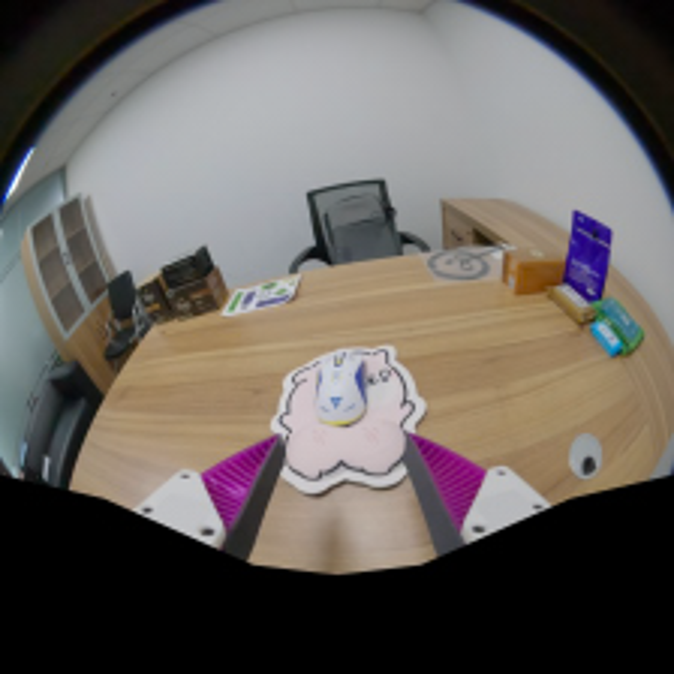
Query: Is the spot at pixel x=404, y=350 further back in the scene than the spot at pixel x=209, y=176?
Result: nope
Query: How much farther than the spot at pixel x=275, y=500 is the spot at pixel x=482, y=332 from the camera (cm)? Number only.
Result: 14.2
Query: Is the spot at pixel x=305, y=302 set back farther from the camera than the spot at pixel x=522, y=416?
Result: yep
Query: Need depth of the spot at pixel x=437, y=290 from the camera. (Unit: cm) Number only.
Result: 52.7
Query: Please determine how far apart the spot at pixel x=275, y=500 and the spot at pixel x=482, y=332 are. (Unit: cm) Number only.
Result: 40.1
